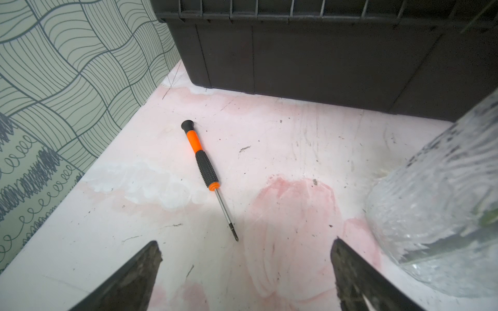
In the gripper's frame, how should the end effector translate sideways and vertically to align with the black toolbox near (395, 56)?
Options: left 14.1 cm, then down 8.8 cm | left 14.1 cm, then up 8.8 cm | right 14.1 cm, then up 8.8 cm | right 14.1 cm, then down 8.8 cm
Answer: right 14.1 cm, then up 8.8 cm
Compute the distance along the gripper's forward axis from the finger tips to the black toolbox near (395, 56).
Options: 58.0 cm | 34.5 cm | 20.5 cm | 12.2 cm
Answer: 12.2 cm
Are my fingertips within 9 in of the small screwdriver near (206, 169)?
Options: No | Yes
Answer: Yes
